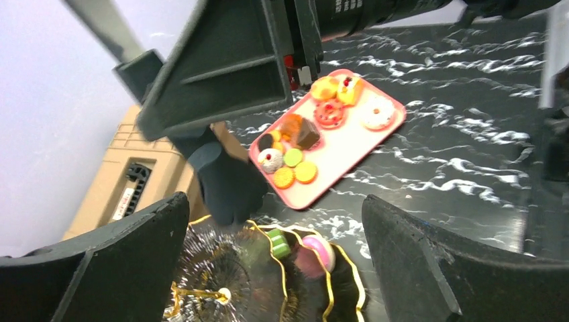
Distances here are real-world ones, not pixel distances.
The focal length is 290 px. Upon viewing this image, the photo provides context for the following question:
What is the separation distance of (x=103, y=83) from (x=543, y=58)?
0.849 m

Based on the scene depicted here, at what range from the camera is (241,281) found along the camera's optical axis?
30.1cm

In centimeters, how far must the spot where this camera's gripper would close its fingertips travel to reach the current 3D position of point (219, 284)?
20.8

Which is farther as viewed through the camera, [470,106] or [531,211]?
[470,106]

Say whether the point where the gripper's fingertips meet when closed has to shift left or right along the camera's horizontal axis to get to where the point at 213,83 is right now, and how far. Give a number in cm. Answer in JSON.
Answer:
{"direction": "left", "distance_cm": 2.9}

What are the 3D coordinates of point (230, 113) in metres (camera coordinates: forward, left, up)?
(0.144, 0.024, 0.025)

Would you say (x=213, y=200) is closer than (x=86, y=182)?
Yes

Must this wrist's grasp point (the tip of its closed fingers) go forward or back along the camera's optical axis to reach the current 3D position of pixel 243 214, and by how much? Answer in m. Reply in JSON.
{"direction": "forward", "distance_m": 0.047}

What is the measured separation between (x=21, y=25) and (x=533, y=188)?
0.878 metres

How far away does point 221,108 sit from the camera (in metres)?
0.145

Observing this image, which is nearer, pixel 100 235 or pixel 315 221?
pixel 100 235

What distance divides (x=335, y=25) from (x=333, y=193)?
0.440m

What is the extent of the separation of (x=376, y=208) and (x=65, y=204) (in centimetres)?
65.5

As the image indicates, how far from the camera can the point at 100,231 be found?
0.092m

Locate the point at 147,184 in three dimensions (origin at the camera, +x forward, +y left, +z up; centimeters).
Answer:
(48.6, 22.2, -3.4)

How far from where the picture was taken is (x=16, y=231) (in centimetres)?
52.1

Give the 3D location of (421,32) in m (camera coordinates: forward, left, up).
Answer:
(0.654, -0.322, 0.299)

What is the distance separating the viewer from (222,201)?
187 mm

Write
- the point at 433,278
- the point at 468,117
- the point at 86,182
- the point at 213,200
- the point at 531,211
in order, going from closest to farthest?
the point at 433,278, the point at 213,200, the point at 531,211, the point at 468,117, the point at 86,182

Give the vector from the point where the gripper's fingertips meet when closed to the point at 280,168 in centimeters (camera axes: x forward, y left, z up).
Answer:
(49.1, -0.4, 0.8)

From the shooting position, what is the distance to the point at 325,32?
6.52 inches

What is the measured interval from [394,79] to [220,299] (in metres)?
0.557

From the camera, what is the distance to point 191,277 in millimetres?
329

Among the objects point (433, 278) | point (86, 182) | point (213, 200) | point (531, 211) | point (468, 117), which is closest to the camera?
point (433, 278)

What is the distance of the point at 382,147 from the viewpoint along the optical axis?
57.4cm

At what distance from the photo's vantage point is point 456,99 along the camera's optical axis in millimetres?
553

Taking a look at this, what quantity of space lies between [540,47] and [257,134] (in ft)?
1.930
